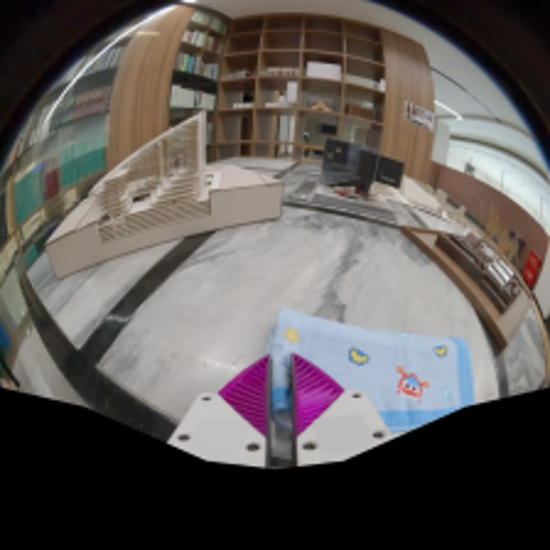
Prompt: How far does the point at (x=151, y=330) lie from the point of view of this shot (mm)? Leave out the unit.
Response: 216

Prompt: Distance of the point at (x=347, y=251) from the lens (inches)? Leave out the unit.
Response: 15.6

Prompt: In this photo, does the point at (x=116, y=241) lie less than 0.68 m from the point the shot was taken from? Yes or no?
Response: Yes.

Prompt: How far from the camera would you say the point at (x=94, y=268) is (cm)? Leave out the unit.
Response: 29.8

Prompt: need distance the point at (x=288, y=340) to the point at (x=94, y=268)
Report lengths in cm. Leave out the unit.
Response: 37.8

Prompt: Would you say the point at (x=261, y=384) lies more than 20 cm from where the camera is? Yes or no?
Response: No.

